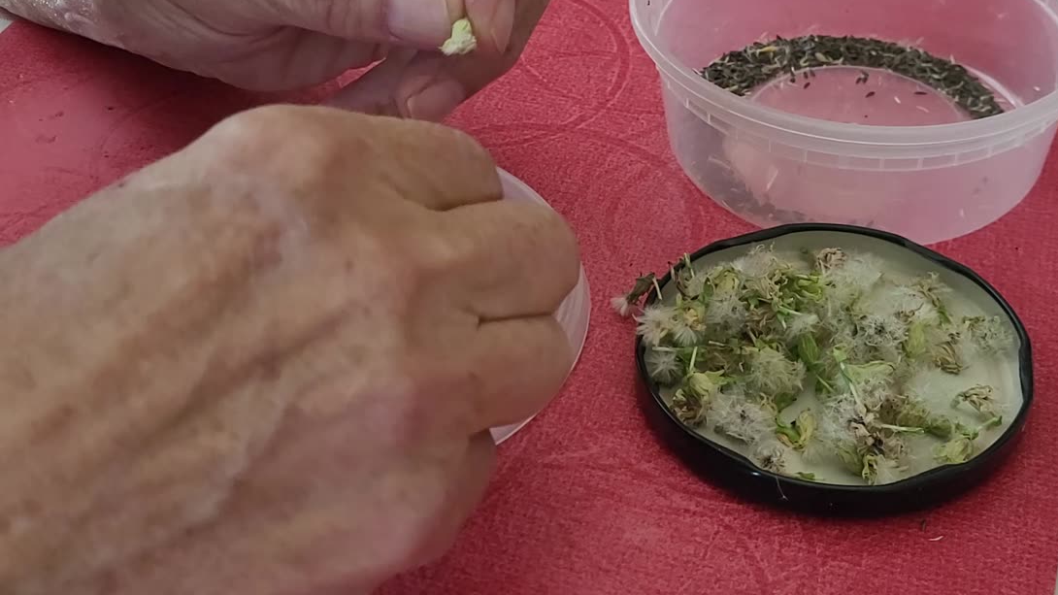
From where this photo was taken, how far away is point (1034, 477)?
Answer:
343 millimetres
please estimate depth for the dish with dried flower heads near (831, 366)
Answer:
354 millimetres
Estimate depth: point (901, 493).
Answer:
328 millimetres
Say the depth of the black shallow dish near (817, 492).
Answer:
328 millimetres
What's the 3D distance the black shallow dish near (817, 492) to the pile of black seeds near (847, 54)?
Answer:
172 millimetres
